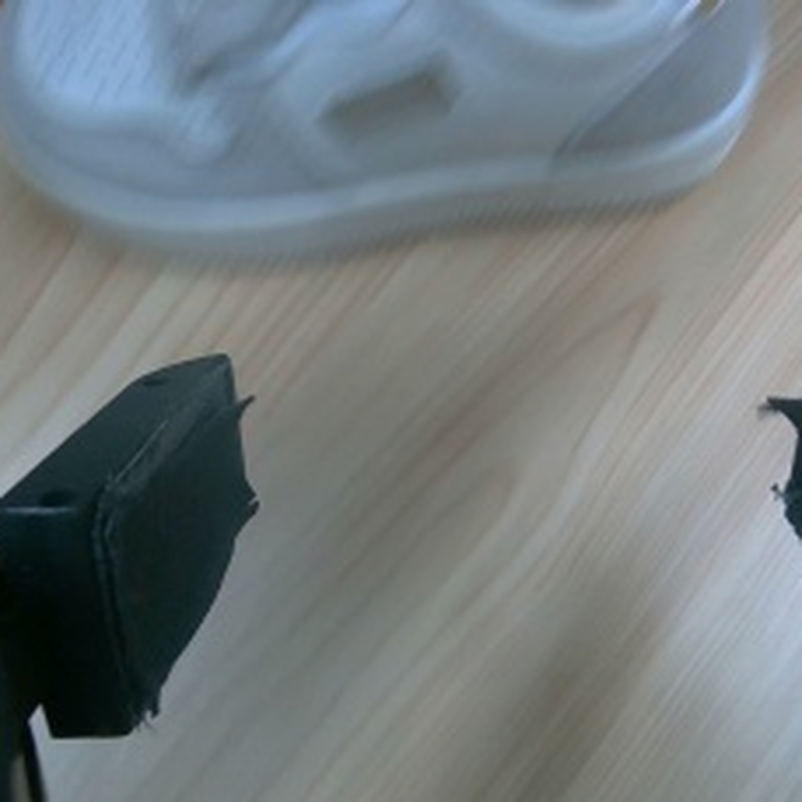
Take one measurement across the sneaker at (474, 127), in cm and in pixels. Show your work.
Physical size ≈ 15.0 cm
Edges: (1, 127), (740, 127)
Size in the image = 740 − 1 = 739 px
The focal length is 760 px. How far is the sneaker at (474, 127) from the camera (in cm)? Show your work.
Depth = focal length × physical size / size in the image = 760 × 15.0 / 739 = 15.4 cm
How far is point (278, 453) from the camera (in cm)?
16.3
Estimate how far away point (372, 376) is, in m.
0.167
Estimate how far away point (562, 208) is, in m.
0.175
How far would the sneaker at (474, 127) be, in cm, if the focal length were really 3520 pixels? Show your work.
Depth = focal length × physical size / size in the image = 3520 × 15.0 / 739 = 71.4 cm
